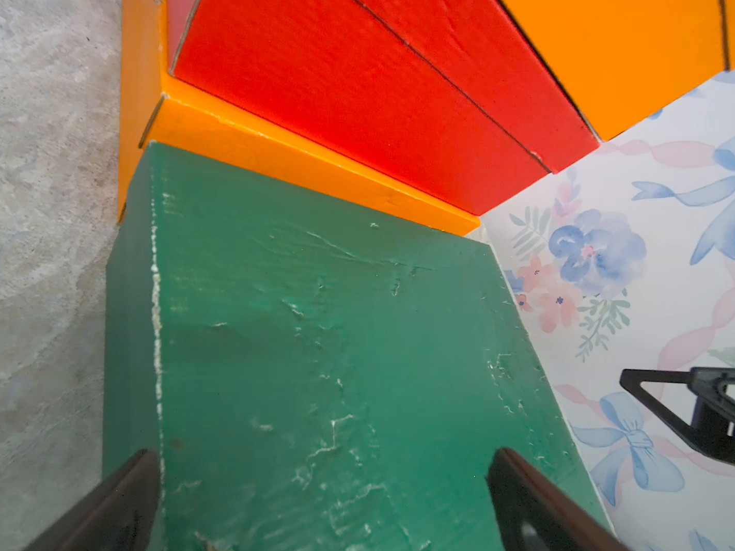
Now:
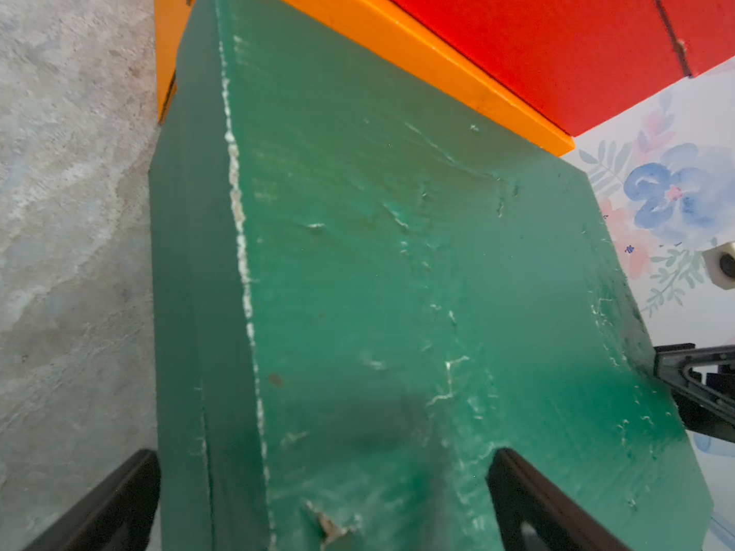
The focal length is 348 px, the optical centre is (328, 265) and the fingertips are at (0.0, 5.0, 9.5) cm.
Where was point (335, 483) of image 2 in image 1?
[221, 519]
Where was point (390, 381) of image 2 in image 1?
[276, 439]
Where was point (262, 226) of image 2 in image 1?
[174, 331]
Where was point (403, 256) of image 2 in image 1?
[296, 339]
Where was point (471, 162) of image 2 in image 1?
[370, 253]
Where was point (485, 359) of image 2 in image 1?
[369, 416]
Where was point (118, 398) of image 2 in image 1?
[66, 469]
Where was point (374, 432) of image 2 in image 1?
[258, 479]
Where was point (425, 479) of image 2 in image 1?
[302, 516]
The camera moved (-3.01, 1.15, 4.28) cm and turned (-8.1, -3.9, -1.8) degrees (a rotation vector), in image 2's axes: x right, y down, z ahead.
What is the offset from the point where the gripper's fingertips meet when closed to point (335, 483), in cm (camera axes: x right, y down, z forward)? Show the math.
In image 1: (221, 519)
Lens distortion: small
Corrected for the turn = (221, 519) rotated by (8.1, 3.9, 1.8) degrees = (248, 444)
Shift in x = 248 - 335 = -87 px
Pixels from centre = 248 - 328 = -80 px
Depth = (focal length · move right - pixels from centre · move ahead) / shift = (348 · (-3.01) - (-80) · 4.28) / (-87) = (-1047.48 - (-342.4)) / (-87) = -705.08 / (-87) = 8.1 cm
Right of the camera ≈ 0.2 cm
Down from the camera ≈ 4.8 cm
Offset = (right, down, depth) - fingertips = (0.2, 4.8, 8.1) - (0.0, 5.0, 9.5) = (0.2, -0.2, -1.4) cm
Between the fingers? yes
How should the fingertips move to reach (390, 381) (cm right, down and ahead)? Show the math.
In image 1: (276, 439)
Lens distortion: small
Corrected for the turn = (276, 439) rotated by (8.1, 3.9, 1.8) degrees = (298, 379)
Shift in x = 298 - 390 = -92 px
Pixels from centre = 298 - 328 = -30 px
Depth = (focal length · move right - pixels from centre · move ahead) / shift = (348 · (-3.01) - (-30) · 4.28) / (-92) = (-1047.48 - (-128.4)) / (-92) = -919.08 / (-92) = 10.0 cm
Right of the camera ≈ 1.8 cm
Down from the camera ≈ 3.1 cm
Offset = (right, down, depth) - fingertips = (1.8, 3.1, 10.0) - (0.0, 5.0, 9.5) = (1.8, -1.9, 0.5) cm
Between the fingers? maybe
